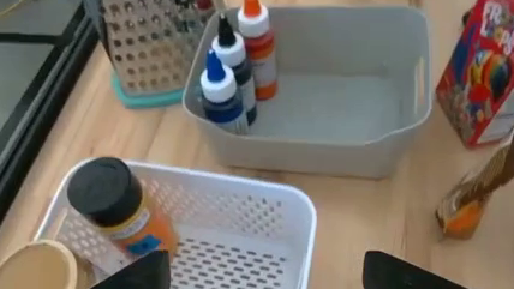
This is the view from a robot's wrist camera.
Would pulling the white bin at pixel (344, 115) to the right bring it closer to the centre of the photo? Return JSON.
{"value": "no"}

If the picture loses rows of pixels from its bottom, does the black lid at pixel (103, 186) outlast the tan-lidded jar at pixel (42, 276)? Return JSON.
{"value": "yes"}

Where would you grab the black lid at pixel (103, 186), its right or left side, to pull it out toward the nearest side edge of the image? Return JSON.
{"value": "left"}

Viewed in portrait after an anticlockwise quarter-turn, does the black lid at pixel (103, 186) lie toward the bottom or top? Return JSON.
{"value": "bottom"}

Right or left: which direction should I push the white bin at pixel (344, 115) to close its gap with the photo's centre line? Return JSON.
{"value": "left"}

